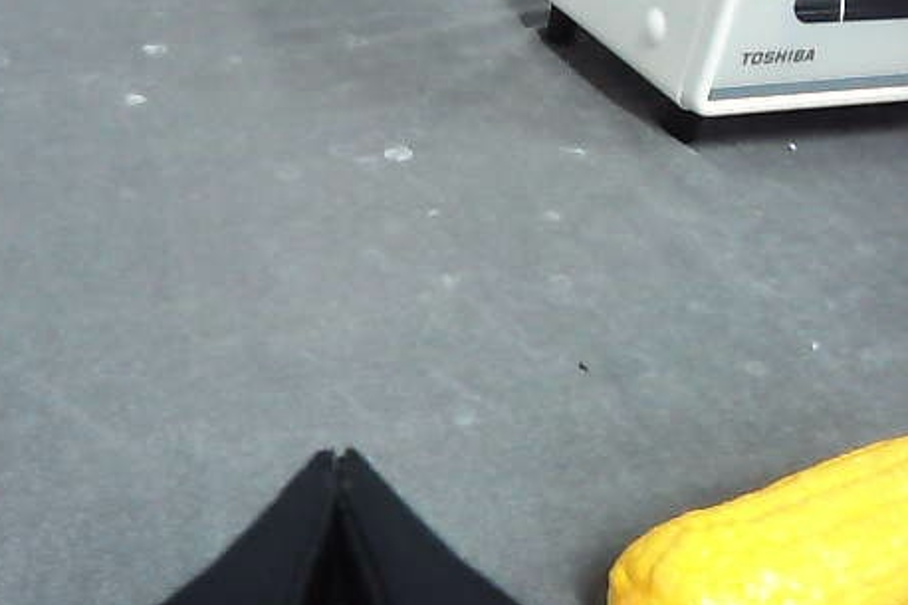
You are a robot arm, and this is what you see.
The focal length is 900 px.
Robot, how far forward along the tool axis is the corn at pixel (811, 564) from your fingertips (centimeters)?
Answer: That'd be 7.0 cm.
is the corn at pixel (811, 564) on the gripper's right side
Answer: yes
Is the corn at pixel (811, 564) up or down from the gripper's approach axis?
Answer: It's down.
